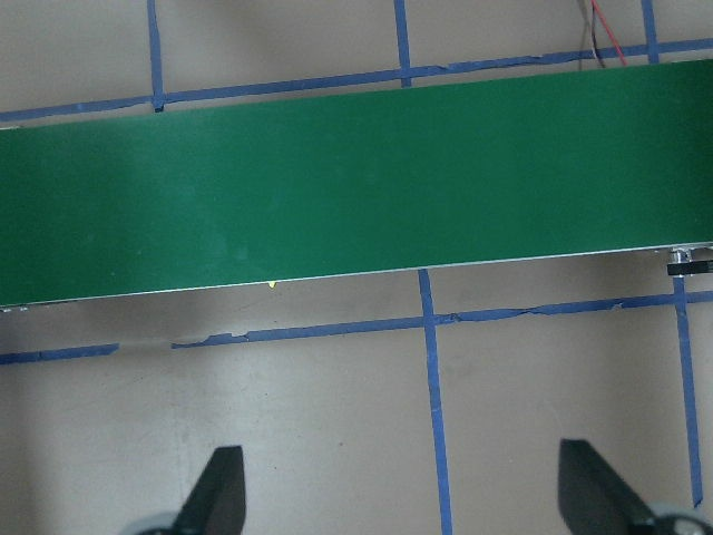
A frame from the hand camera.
| estimated depth of the point at [696, 438] | 48.8 centimeters |
| estimated depth of the point at [593, 250] | 41.8 centimeters |
| estimated depth of the point at [625, 55] | 49.2 centimeters |
| estimated depth of the point at [565, 243] | 41.9 centimeters |
| estimated depth of the point at [315, 439] | 49.8 centimeters |
| estimated depth of the point at [423, 245] | 42.3 centimeters |
| camera depth of the point at [496, 32] | 49.5 centimeters |
| Euclidean distance the point at [496, 32] to the point at [315, 439] | 42.9 centimeters |
